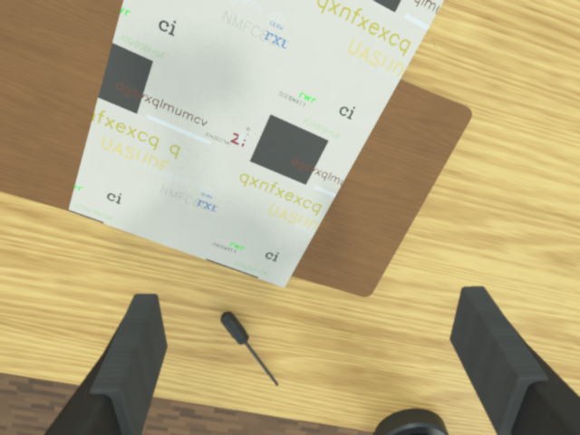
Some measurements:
The straight-line distance between the spot at pixel <477, 237> and the screwdriver at <241, 336> is 25.2 centimetres.
From the viewpoint of this photo, the spot at pixel <323, 11> is 31.2 centimetres away.
Looking through the camera, the screwdriver at <241, 336> is about 43.5 centimetres away.
Between the spot at pixel <477, 237> and the spot at pixel <291, 44>, the one that lies farther from the camera is the spot at pixel <477, 237>.
